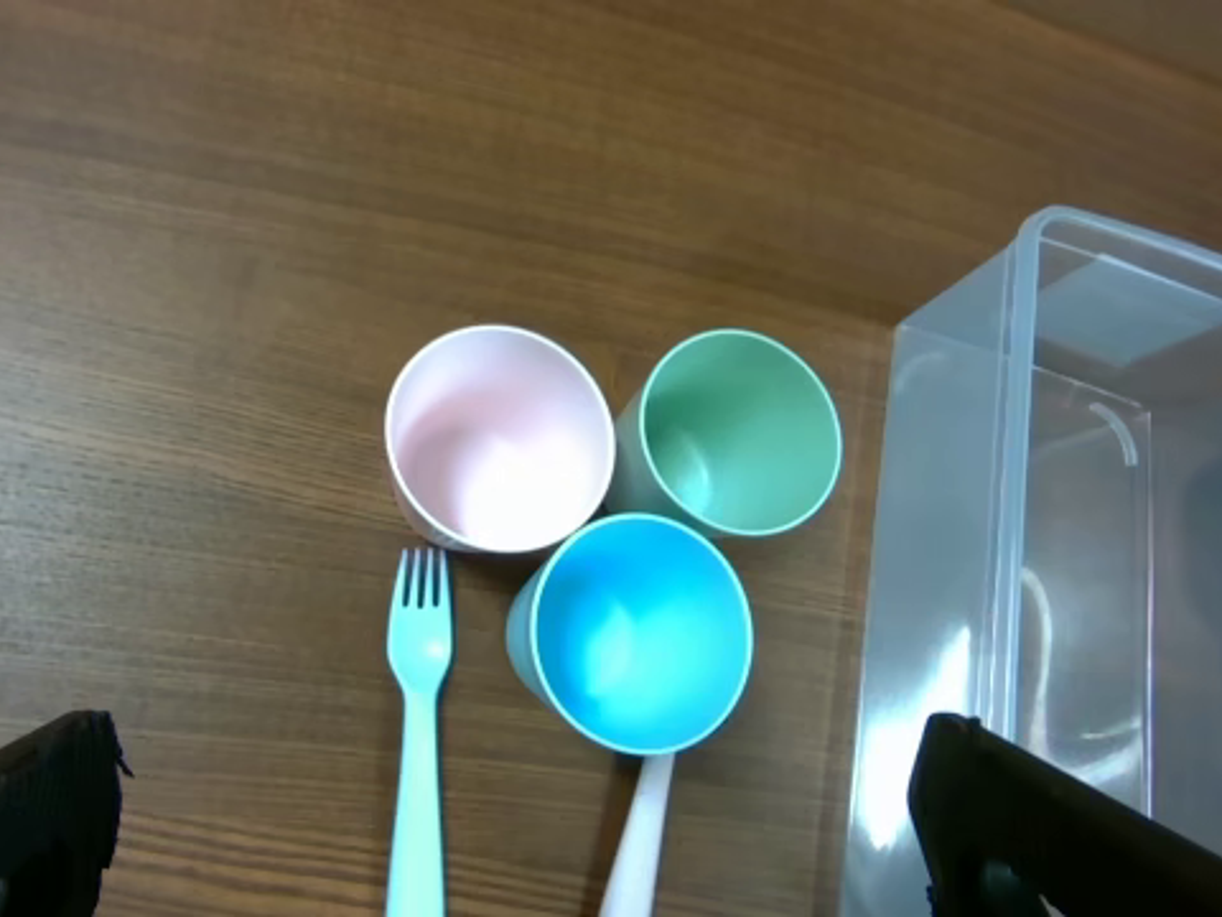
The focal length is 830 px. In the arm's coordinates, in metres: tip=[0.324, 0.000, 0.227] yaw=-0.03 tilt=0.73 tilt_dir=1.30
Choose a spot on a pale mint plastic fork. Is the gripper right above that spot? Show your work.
Pale mint plastic fork: pixel (421, 612)
Where the gripper would land: (384, 694)
Error right in the picture ≈ 0.012 m
Error up in the picture ≈ 0.031 m
Picture right, in the arm's axes = (cos(yaw), sin(yaw)) = (cos(-0.03), sin(-0.03)) = (1.000, -0.030)
Picture up, in the arm's axes = (-sin(yaw), cos(yaw)) = (0.030, 1.000)
Move = error right × picture right + error up × picture up = 0.012 × (1.000, -0.030) + 0.031 × (0.030, 1.000) = (0.013, 0.031) m
Target = tip + move = (0.324, 0.000) + (0.013, 0.031) = (0.337, 0.031) m
Length of the move = √(0.013² + 0.031²) = 0.034 m
Lined up (within 0.02 m)? 0.034 ≥ 0.02, so no
